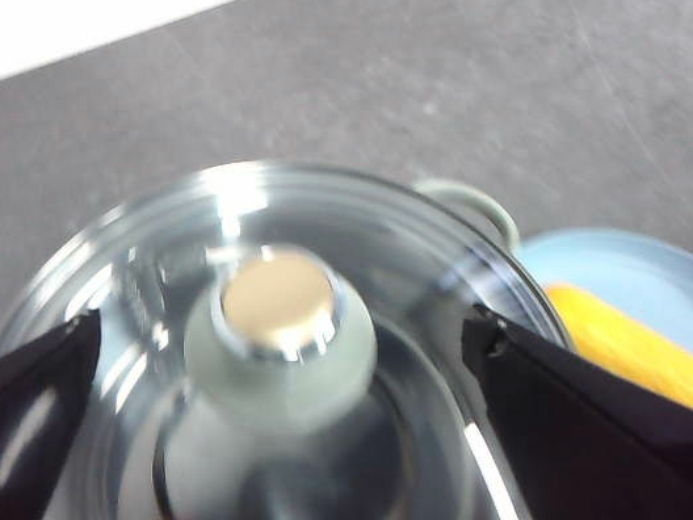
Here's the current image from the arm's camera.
(1) Left or right: where is the light-blue plate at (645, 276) relative to the jaws?
Solution: right
(2) Give the two-axis move, ignoring depth, that centers the gripper on the lid.
Solution: 0.001 m to the left; 0.051 m down
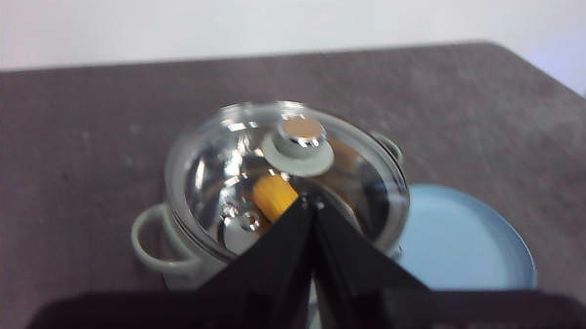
(3) Left or right: where is the lid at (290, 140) relative to the jaws?
Solution: left
